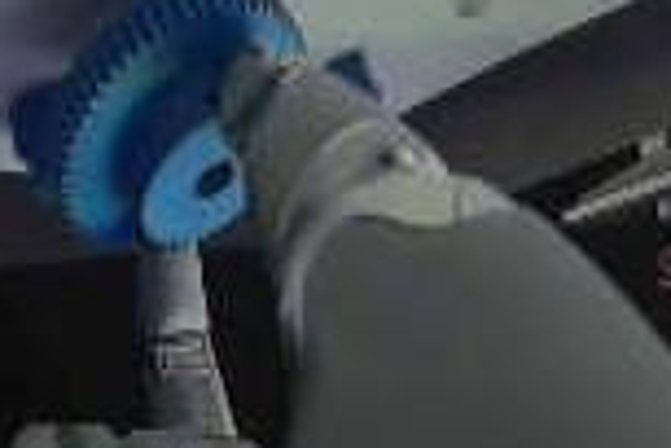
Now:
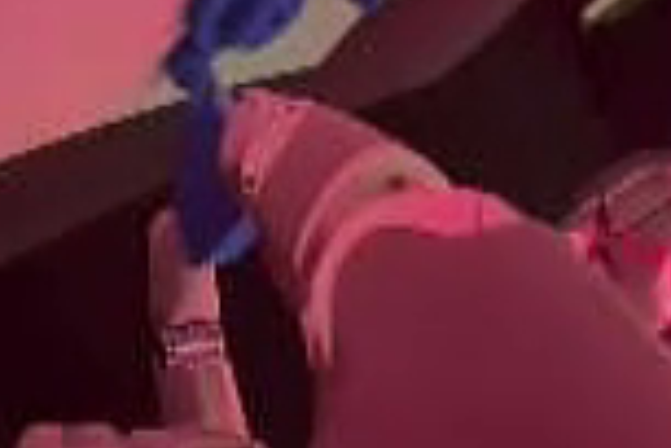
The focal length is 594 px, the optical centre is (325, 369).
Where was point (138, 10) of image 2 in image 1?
out of view
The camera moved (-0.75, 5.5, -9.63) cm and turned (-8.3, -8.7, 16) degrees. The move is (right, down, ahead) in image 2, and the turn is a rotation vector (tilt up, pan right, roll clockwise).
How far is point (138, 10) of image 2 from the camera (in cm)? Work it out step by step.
In image 1: out of view, so can't triangulate
Depth by eye ≈ 20.0 cm
